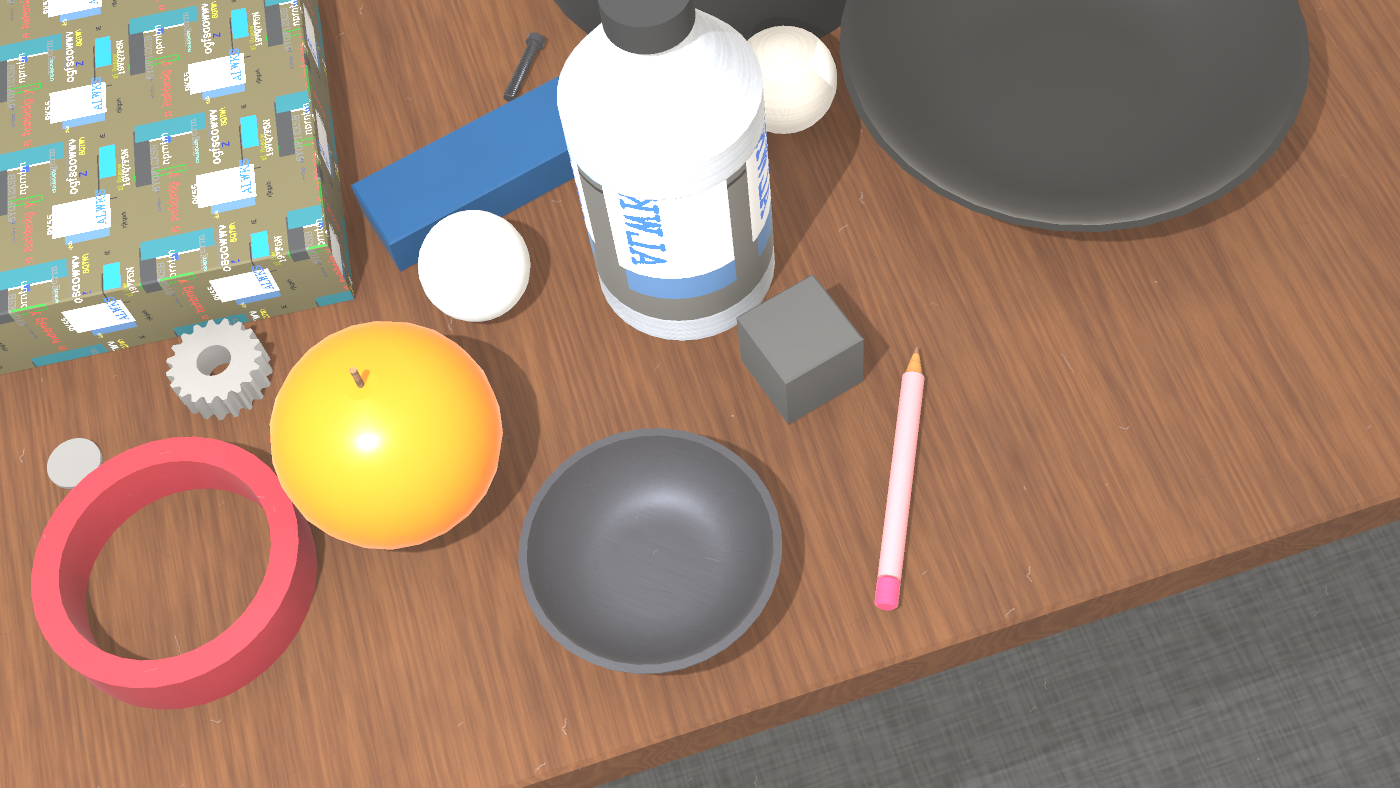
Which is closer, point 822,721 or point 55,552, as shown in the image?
point 55,552

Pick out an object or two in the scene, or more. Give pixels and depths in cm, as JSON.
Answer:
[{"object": "block", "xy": [801, 348], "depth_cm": 60.3}, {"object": "bowl", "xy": [1077, 100], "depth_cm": 68.1}]

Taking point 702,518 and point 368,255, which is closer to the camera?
point 702,518

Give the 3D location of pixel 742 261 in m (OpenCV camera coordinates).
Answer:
(0.016, -0.049, 0.615)

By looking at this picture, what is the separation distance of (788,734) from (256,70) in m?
0.997

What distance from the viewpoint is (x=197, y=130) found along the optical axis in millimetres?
662

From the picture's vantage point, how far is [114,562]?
0.621m

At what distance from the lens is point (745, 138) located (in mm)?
558

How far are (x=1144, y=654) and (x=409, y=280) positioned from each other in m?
1.056

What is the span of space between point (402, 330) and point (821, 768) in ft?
3.352

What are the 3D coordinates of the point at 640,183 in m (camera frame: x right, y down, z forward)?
(-0.020, -0.070, 0.556)

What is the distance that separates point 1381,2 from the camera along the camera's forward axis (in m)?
0.698

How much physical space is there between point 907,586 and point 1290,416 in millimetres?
156

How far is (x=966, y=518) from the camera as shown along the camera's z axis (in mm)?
603

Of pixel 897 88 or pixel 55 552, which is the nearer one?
pixel 55 552

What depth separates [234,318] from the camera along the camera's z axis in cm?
66.1

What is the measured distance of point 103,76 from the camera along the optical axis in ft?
2.228

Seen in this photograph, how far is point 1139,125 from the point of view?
673mm
